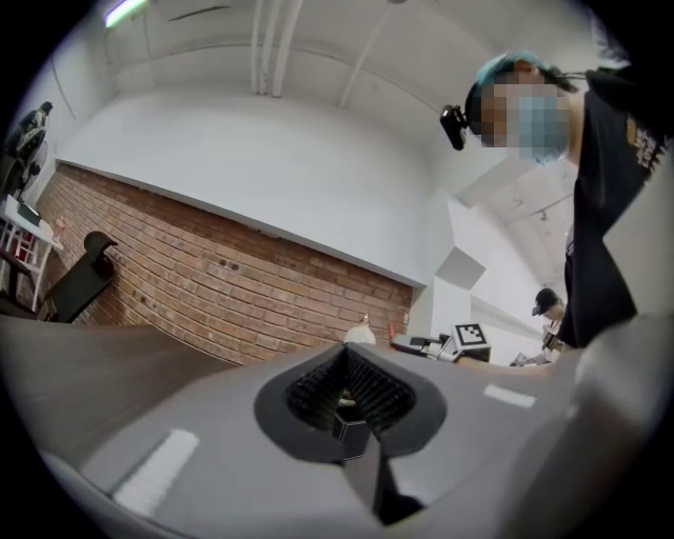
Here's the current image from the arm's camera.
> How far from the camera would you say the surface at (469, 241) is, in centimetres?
About 84.8 cm from the camera.
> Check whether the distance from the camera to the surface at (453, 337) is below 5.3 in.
nope
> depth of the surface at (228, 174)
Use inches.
I'd say 26.6 in.
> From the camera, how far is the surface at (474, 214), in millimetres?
Roughly 1019 mm from the viewpoint.
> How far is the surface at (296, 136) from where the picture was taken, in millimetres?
The surface at (296, 136) sits about 904 mm away.
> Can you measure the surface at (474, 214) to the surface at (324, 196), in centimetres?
I get 119.2 cm.
